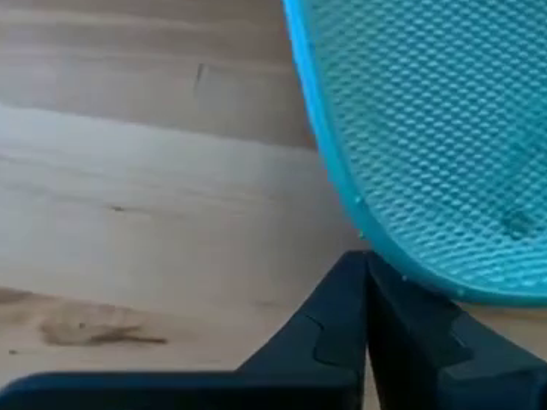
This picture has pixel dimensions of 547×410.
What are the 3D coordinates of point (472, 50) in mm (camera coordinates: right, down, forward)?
(38, -29, 86)

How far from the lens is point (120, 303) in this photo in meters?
0.12

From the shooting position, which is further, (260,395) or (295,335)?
(295,335)

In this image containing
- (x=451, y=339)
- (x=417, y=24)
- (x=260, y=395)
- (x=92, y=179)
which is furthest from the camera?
(x=92, y=179)

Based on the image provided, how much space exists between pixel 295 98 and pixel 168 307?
57 millimetres

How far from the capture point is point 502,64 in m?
0.09

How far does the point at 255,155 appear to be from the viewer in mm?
104

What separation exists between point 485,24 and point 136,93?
0.239ft

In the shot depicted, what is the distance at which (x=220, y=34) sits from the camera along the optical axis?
100mm

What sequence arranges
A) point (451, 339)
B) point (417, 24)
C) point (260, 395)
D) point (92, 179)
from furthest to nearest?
point (92, 179)
point (417, 24)
point (451, 339)
point (260, 395)

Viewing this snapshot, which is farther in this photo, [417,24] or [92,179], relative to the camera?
[92,179]

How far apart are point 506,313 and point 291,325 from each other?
2.40 inches

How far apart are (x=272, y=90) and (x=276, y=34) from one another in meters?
0.01

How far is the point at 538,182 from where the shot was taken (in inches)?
3.46

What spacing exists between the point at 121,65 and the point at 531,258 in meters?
0.09

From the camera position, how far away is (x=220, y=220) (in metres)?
0.11

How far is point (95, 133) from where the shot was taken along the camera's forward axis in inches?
4.28

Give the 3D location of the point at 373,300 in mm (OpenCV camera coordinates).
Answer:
(18, 17, 86)

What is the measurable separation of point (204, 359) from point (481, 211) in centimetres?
7.2

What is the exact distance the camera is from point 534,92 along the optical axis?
0.09 metres

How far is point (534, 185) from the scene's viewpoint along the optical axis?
0.09 meters

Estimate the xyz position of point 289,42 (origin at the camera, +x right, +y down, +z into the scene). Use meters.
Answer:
(0.004, -0.034, 0.098)

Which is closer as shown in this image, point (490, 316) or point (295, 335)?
point (295, 335)
